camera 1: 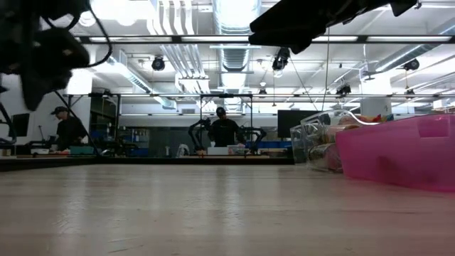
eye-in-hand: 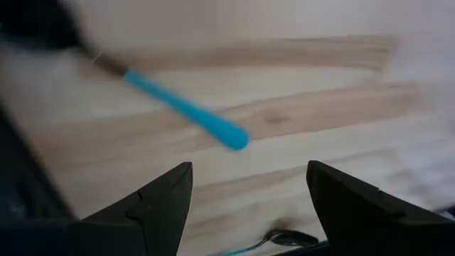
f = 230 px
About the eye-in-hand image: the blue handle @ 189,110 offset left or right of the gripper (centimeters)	left 4.1
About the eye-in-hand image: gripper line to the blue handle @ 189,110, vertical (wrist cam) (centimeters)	up 0.9
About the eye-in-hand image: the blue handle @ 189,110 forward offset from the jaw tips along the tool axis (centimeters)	7.6
